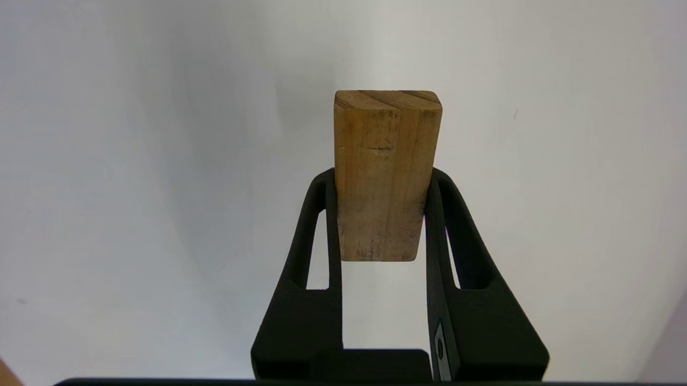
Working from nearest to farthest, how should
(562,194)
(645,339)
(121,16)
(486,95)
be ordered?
(121,16), (486,95), (562,194), (645,339)

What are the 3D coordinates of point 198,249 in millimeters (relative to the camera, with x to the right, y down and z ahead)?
(-110, 43, 263)

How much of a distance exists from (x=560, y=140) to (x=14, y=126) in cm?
38.7

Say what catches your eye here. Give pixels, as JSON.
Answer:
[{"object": "solid rectangular bar", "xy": [384, 170]}]

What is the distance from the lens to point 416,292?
0.33 meters

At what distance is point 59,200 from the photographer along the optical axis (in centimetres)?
22.8

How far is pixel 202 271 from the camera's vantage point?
10.68 inches

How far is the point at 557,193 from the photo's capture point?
1.025ft

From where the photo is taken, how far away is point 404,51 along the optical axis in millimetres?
234

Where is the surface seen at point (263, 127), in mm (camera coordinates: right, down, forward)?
(-54, -44, 235)

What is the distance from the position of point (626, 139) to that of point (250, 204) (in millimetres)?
326

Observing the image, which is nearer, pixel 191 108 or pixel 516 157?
pixel 191 108

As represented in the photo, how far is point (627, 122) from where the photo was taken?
0.29m

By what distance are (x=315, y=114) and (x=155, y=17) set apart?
108 millimetres

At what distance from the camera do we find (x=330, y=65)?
0.747 ft

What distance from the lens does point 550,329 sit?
15.58 inches

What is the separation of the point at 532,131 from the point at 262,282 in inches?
9.99

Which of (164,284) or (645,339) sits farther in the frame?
(645,339)
